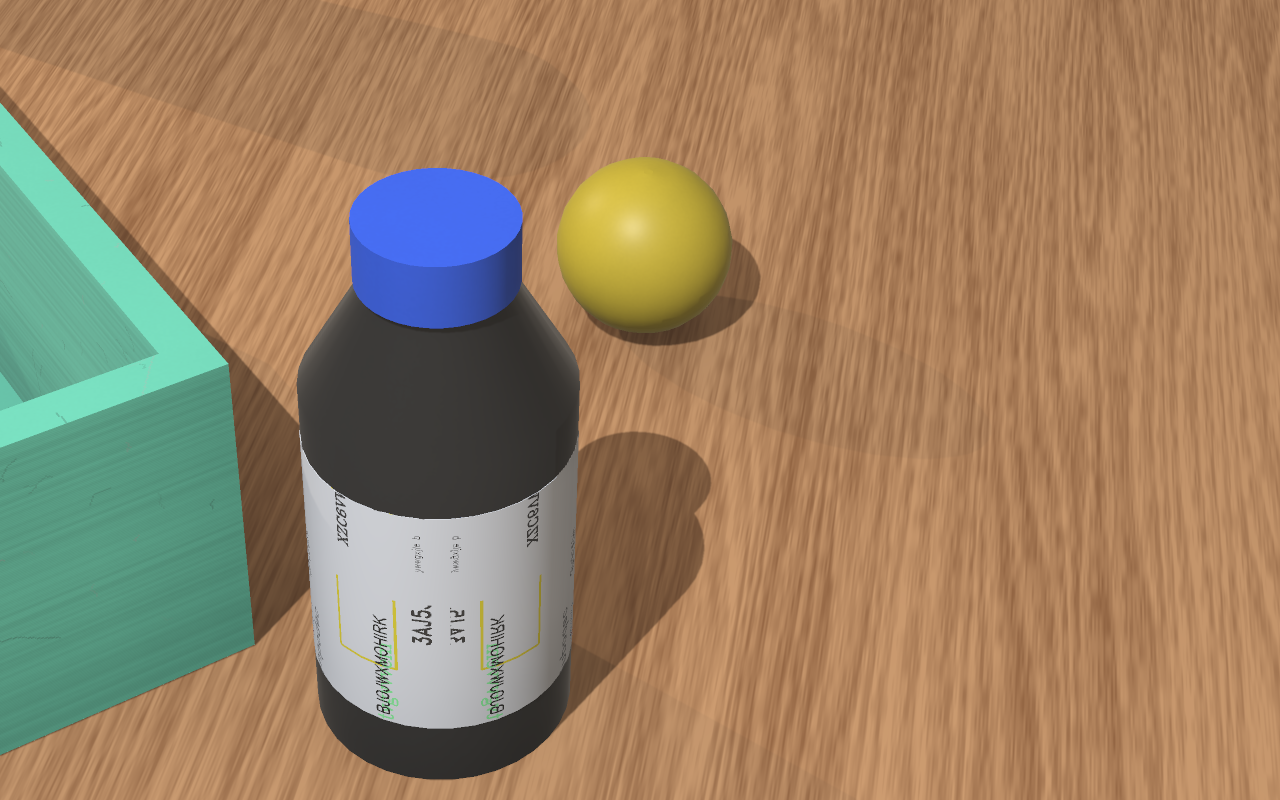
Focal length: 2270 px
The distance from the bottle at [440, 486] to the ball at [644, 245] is 147 mm.
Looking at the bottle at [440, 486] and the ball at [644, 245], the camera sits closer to the bottle.
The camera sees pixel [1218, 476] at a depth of 529 mm.
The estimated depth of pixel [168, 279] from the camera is 571 mm.
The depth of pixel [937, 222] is 604 mm.
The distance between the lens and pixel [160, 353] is 428 mm.
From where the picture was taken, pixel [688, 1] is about 689 mm away.
